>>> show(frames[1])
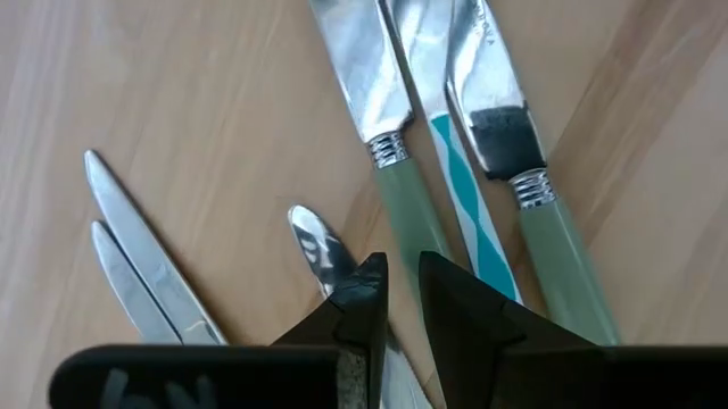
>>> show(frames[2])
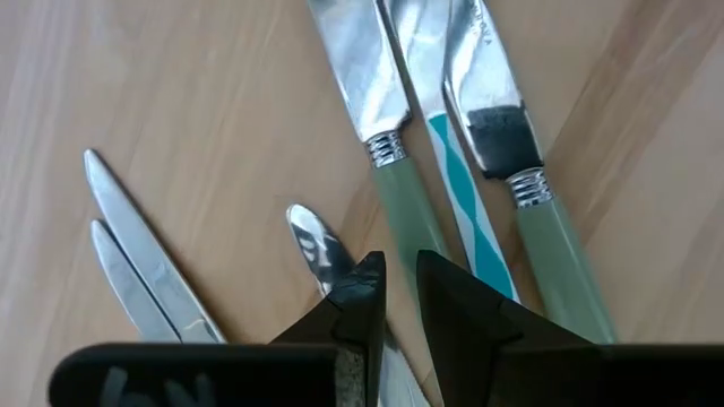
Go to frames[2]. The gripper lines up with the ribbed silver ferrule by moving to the right.
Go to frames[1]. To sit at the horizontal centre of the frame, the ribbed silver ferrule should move left.
